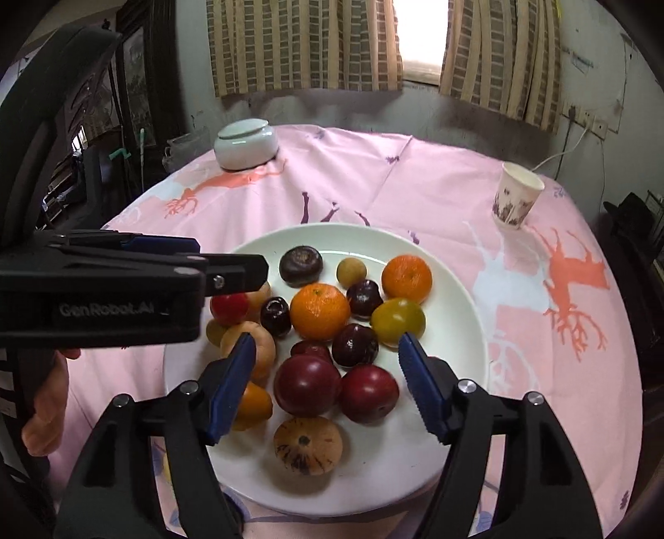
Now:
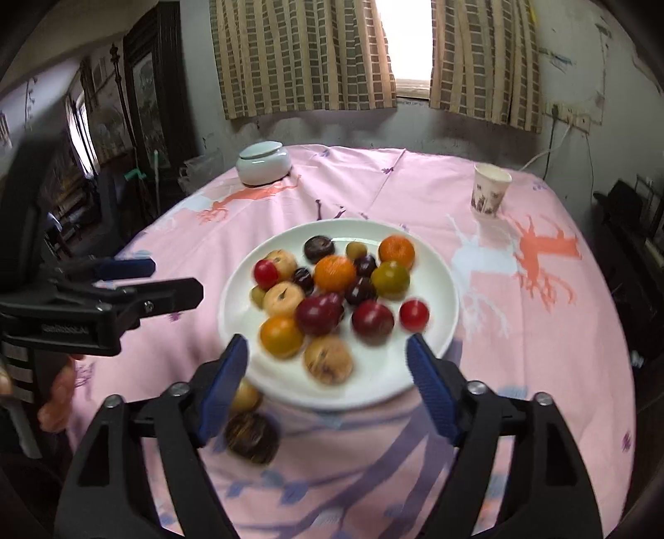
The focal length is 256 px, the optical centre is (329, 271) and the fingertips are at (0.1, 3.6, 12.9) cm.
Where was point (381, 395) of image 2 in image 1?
[375, 505]
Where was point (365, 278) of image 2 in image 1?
[363, 318]
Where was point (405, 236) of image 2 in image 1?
[418, 254]
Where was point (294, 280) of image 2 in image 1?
[263, 316]
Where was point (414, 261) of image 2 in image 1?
[430, 291]
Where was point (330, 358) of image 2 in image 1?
[313, 448]
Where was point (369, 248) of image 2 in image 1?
[369, 268]
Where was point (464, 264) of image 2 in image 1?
[489, 294]
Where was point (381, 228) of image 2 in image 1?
[385, 239]
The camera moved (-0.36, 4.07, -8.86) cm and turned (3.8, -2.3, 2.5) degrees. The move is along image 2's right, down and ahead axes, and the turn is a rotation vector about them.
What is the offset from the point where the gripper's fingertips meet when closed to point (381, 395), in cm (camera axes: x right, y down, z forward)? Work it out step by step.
In image 1: (375, 505)
Lens distortion: too large to triangulate
Depth ~ 17.5 cm
Right of the camera ~ 4.0 cm
Down from the camera ~ 9.5 cm
Offset = (right, down, depth) - fingertips = (4.0, 9.5, 17.5) - (0.1, 3.6, 12.9) = (3.9, 5.9, 4.6) cm
If I closed now, would that point be between the fingertips? no
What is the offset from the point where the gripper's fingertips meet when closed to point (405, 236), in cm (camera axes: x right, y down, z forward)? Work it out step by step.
In image 1: (418, 254)
Lens distortion: small
With the camera's turn undone = (418, 254) rotated by (-3.8, 2.3, -2.5) degrees = (429, 267)
Disparity in y = 267 - 236 = 31 px
Pixels from centre = 267 - 271 = -4 px
Depth = (focal length * move down - pixels from centre * move ahead) / disparity = (256 * 4.07 - (-4) * (-8.86)) / 31 = (1041.92 - 35.44) / 31 = 1006.48 / 31 = 32.5 cm
Right of the camera ~ 10.1 cm
Down from the camera ~ -4.6 cm
Offset = (right, down, depth) - fingertips = (10.1, -4.6, 32.5) - (0.1, 3.6, 12.9) = (10.0, -8.2, 19.6) cm
If I closed now, would that point be between the fingertips? no
